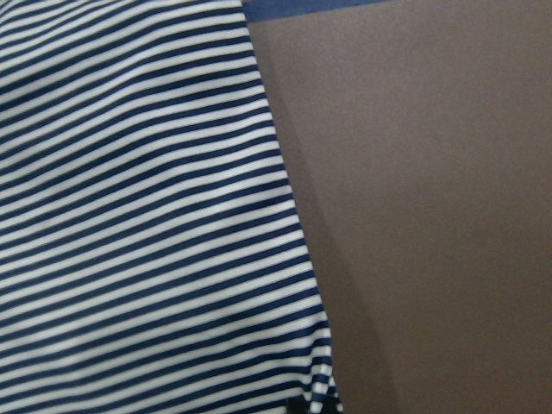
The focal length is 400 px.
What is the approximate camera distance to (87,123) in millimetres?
174

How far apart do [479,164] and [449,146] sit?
0.046 ft

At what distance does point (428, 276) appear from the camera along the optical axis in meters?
0.161

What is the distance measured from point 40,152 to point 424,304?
177 mm

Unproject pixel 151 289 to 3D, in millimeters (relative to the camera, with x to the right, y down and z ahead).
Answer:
(-52, 34, 163)

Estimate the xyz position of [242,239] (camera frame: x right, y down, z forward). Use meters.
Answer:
(-0.014, 0.014, 0.161)

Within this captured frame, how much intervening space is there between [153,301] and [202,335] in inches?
0.97

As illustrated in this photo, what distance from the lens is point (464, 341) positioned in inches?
6.24

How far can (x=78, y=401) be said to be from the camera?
16.0cm

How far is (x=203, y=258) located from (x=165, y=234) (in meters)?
0.020

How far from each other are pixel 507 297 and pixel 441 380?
42 millimetres

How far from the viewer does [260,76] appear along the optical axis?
168mm

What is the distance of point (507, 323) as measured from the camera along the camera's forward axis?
157mm

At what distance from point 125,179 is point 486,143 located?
0.499 feet

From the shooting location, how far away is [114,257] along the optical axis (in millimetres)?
168

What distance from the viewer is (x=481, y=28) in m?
0.166

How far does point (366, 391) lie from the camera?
161mm

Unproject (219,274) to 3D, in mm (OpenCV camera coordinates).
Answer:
(-23, 28, 159)
